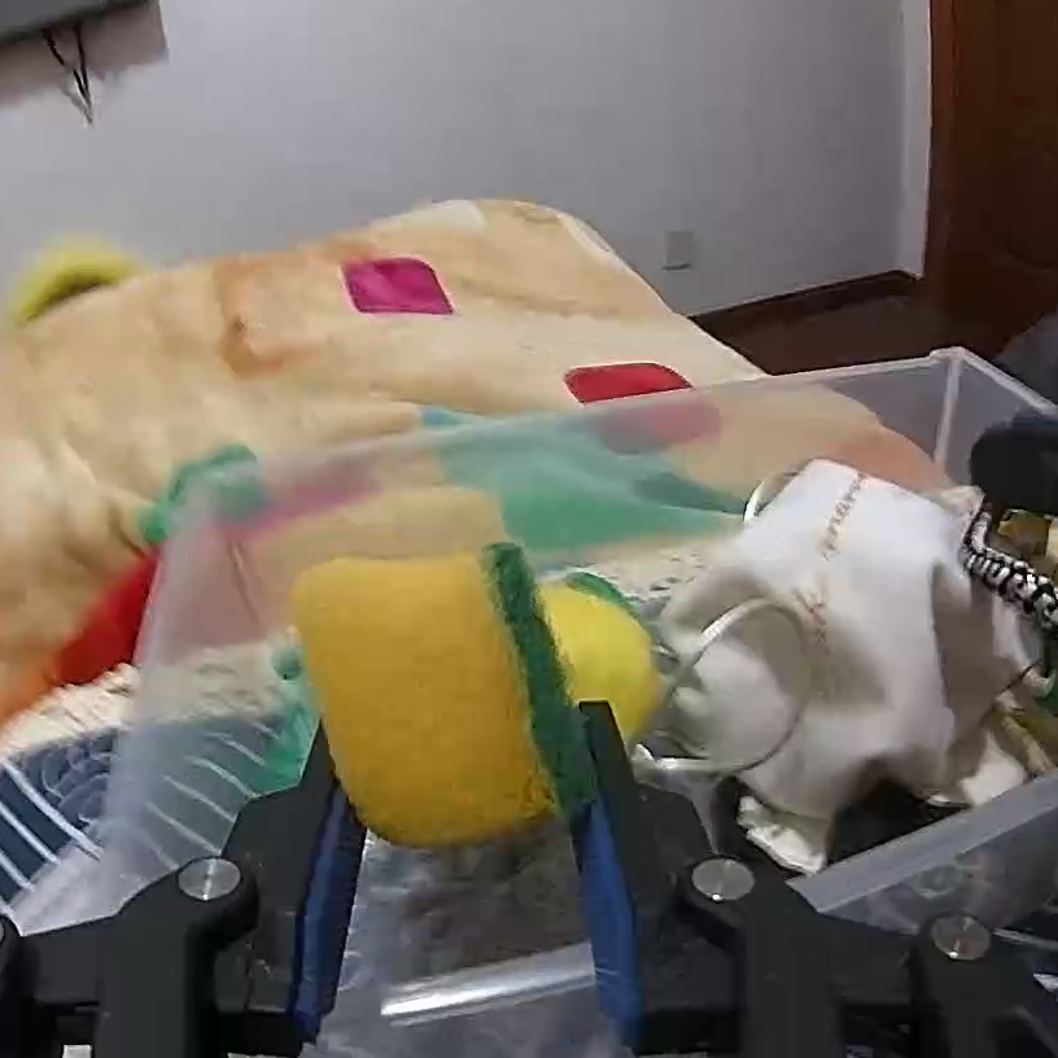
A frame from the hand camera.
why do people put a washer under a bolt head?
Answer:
It spreads the clamping load and protects the surface from damage when the bolt is tightened.
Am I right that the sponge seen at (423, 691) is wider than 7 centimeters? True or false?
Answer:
False
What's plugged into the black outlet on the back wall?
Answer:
The plate on the back wall is a pale color, not black, and nothing looks plugged into it.
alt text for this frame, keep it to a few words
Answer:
Gripper holding a sponge over a clear bin
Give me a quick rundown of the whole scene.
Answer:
A black gripper with blue inner pads is holding a yellow and green sponge at a clear plastic bin. A white cloth item and other things sit in the bin. Behind it are a cream blanket with colored patches, a pale wall and a brown door.
